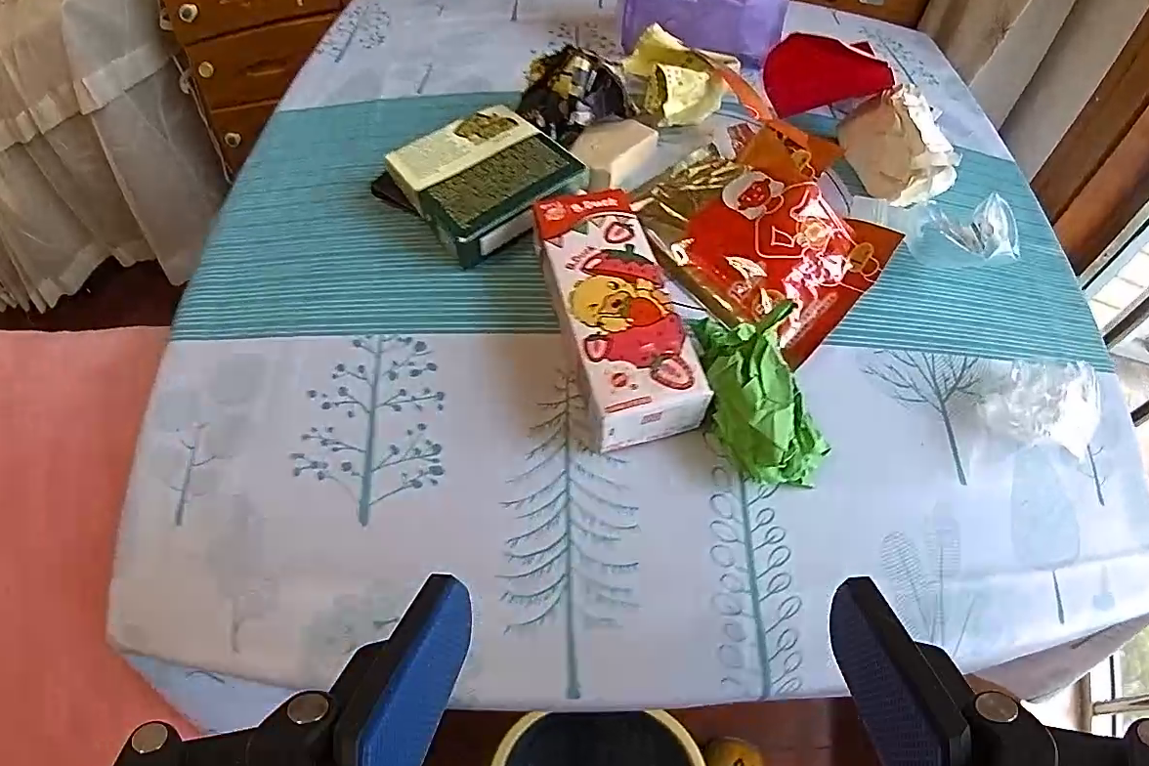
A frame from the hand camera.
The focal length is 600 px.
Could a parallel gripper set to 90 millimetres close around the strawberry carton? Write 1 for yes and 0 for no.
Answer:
1
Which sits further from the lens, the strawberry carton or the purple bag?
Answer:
the purple bag
